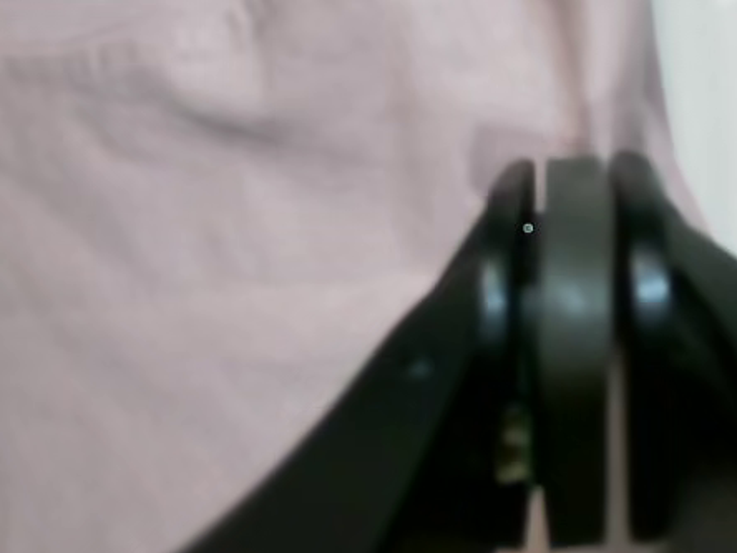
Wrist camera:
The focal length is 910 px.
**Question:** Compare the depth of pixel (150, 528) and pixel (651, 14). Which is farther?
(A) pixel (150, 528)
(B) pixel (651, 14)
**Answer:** (A)

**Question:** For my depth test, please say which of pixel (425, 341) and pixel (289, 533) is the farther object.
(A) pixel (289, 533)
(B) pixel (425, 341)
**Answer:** (B)

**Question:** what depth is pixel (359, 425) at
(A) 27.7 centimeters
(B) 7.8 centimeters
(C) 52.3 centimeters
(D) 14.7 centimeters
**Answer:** (B)

